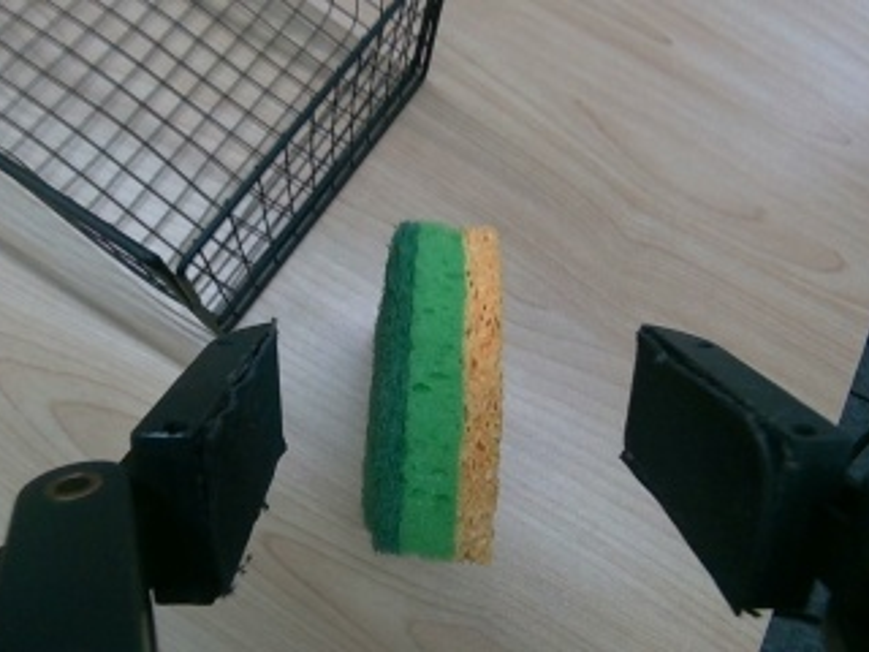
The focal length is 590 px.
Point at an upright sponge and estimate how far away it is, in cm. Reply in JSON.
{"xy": [433, 395], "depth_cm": 12.4}
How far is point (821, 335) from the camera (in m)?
0.253
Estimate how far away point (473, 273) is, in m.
0.135
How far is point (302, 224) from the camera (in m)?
0.235
